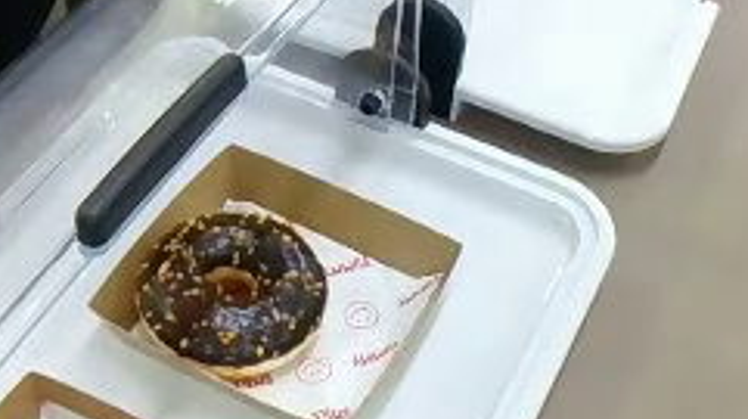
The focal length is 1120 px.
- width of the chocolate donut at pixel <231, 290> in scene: 9 centimetres
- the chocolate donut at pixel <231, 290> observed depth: 53 centimetres
